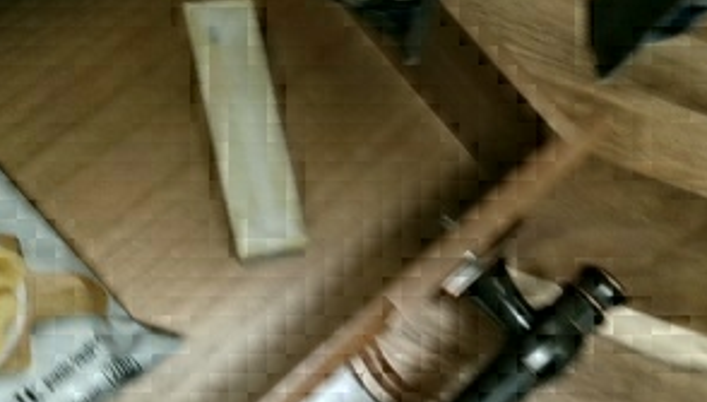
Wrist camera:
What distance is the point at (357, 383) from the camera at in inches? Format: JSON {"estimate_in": 14.4}
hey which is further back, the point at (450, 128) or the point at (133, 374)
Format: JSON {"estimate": "point at (450, 128)"}
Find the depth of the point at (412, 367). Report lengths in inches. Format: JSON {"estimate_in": 14.3}
